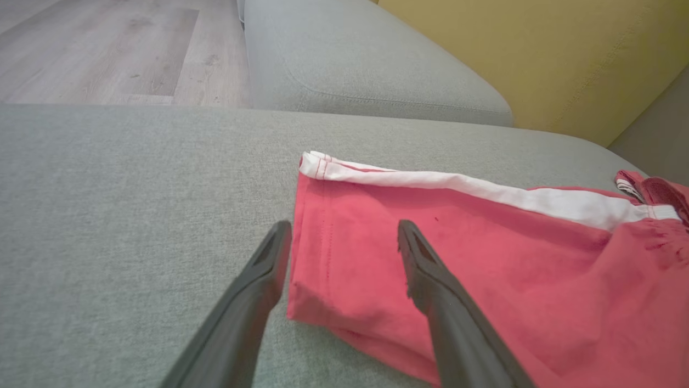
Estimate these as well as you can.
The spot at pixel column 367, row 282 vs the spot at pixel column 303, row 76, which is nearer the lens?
The spot at pixel column 367, row 282.

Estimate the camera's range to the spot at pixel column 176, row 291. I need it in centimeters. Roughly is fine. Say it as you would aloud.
Thirteen centimetres.

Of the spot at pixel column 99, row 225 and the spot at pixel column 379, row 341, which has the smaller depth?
The spot at pixel column 379, row 341.

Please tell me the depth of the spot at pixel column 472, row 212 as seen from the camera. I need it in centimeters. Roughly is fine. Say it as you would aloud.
Nineteen centimetres.

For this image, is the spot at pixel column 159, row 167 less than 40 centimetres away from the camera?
Yep.

